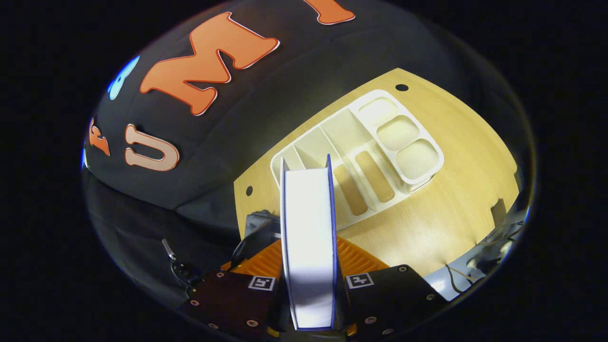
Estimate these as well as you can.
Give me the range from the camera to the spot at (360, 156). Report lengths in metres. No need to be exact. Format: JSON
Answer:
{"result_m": 0.41}
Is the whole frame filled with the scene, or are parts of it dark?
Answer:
The scene sits in a rounded, fisheye-like view, and the corners around it are black.
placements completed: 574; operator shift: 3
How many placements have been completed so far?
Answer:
So far, 574 placements have been completed.
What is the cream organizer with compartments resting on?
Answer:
It is resting on a light wood-coloured tabletop.
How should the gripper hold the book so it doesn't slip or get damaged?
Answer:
It should squeeze the covers firmly but gently, so the book stays shut and the covers don't get dented.
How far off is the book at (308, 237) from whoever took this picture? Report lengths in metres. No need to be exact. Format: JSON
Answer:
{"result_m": 0.10}
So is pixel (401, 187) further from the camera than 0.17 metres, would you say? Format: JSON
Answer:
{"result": true}
